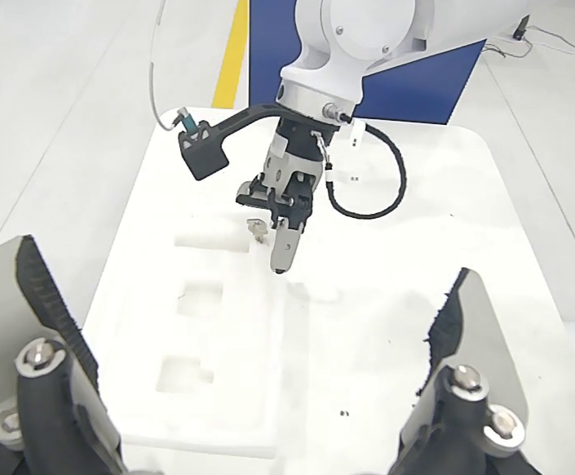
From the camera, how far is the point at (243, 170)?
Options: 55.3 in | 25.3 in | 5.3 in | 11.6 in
25.3 in
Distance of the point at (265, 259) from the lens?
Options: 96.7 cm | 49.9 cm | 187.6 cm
49.9 cm
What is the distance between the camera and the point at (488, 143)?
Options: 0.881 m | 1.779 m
1.779 m
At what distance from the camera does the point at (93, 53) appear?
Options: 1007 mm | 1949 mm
1949 mm
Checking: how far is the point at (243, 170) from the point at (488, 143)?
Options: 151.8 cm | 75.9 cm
151.8 cm
